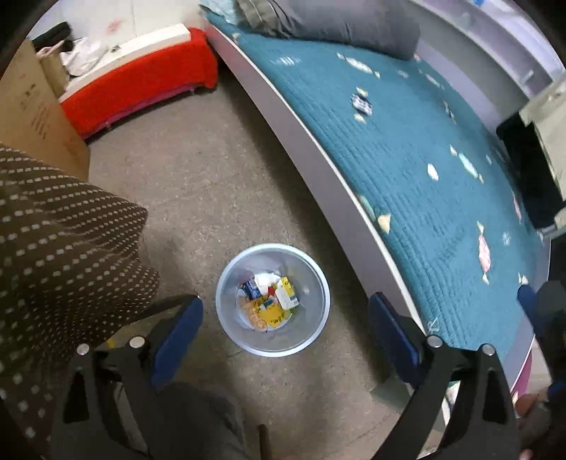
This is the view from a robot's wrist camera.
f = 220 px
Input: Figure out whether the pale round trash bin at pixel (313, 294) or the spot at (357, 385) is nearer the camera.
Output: the pale round trash bin at pixel (313, 294)
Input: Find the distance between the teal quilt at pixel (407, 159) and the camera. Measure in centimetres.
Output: around 41.4 centimetres
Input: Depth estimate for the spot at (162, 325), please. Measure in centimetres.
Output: around 7.5 centimetres
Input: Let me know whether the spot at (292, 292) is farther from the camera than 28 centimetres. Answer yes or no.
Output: yes
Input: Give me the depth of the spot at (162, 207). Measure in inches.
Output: around 28.5 inches
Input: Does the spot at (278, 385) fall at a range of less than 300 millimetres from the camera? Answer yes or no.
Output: no
